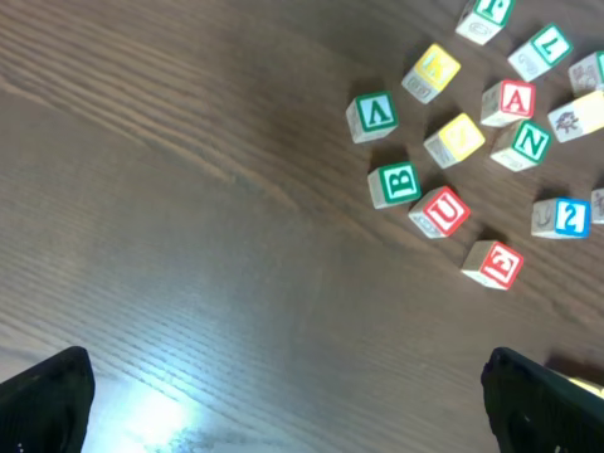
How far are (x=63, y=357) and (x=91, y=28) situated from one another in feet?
1.119

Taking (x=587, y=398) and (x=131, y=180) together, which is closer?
(x=587, y=398)

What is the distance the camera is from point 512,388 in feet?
0.283

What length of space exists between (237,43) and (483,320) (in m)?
0.321

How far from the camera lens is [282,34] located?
35.5 cm

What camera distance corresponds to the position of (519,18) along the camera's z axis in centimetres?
38.6

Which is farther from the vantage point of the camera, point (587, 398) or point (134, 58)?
point (134, 58)

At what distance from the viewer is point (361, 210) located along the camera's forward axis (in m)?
0.353

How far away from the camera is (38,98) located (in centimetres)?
32.4

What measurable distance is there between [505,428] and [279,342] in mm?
260

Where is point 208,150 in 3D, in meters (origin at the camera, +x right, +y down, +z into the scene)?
(-0.079, -0.064, 0.339)

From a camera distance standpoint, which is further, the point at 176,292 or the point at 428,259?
the point at 428,259

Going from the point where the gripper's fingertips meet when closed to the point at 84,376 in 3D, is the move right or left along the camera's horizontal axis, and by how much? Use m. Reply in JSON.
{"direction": "left", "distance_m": 0.045}

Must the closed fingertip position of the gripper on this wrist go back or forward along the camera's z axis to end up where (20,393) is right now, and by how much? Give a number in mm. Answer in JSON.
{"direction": "back", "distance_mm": 26}

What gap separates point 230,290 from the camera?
33.4 cm

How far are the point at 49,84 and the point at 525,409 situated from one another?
0.383 m

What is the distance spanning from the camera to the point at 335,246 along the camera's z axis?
34.8 cm

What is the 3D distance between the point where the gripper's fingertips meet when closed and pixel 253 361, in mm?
252

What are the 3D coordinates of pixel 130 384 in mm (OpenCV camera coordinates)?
(-137, 126, 318)

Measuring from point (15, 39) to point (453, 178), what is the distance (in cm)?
38.9

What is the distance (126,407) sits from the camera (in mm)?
316

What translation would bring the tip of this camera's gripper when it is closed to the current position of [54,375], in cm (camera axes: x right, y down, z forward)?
(-4.4, -0.4, -1.6)

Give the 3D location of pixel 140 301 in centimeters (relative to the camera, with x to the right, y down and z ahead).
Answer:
(-13.1, 6.0, 32.4)

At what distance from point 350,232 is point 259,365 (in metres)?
0.134

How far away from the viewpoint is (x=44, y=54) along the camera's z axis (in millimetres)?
327
